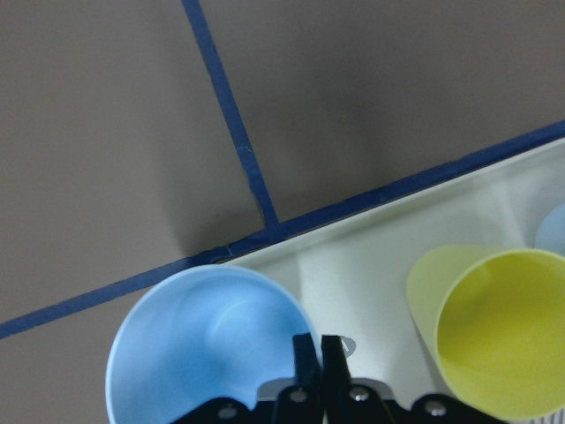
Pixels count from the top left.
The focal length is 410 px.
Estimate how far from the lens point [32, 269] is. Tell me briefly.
About 26 cm.

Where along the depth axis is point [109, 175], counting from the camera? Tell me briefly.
Roughly 26 cm from the viewpoint.

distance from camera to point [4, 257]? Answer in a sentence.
The depth is 26 cm.

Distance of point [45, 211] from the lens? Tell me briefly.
Roughly 26 cm from the viewpoint.

